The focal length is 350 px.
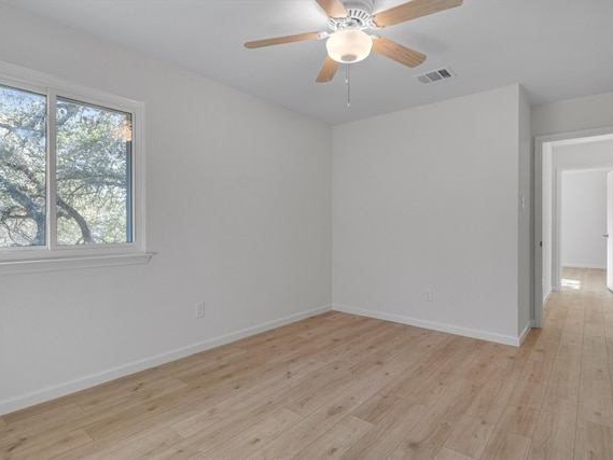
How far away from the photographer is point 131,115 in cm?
272

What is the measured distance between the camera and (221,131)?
130 inches

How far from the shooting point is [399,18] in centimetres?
187

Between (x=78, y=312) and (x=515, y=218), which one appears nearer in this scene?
(x=78, y=312)

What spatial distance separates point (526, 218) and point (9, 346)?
448 centimetres

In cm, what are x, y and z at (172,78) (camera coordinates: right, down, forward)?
(-112, -127, 292)

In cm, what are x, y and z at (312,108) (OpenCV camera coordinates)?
(7, -138, 399)

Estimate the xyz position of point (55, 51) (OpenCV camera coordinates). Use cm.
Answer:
(-165, -118, 228)

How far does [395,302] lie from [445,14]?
2.94 m

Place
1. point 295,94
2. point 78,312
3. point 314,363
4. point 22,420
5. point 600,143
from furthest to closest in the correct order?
point 600,143 → point 295,94 → point 314,363 → point 78,312 → point 22,420

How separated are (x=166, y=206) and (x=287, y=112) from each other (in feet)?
6.11

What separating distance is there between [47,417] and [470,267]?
365 centimetres

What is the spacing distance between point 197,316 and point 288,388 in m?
1.12

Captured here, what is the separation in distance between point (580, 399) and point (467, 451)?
3.66 ft

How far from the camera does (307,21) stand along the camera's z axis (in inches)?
89.1

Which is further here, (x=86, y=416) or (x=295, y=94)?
(x=295, y=94)

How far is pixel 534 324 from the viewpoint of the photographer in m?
3.95

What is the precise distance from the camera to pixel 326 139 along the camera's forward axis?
4.62 m

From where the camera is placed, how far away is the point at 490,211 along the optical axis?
3510 mm

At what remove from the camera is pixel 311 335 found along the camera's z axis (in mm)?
3642

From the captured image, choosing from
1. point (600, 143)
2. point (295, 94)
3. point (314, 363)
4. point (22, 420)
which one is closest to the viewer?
point (22, 420)

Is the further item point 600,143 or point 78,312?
point 600,143

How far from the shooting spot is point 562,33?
243cm
